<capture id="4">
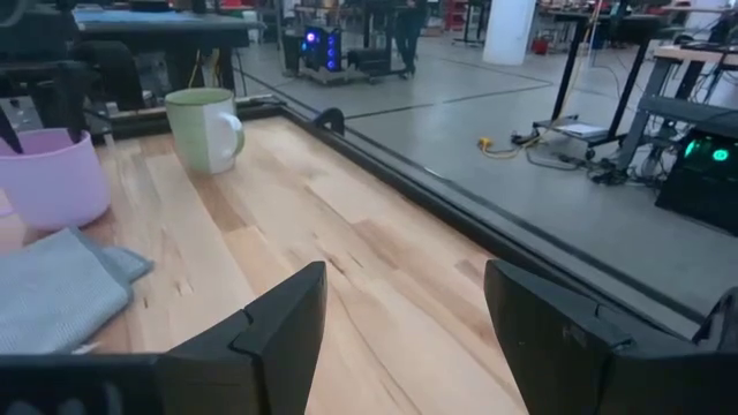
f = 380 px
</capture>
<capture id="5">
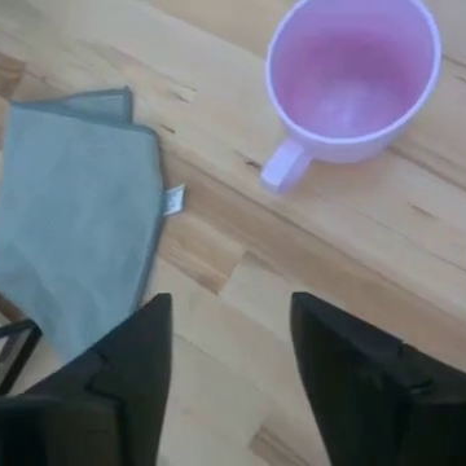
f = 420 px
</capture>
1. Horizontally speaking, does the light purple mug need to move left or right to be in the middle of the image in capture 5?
left
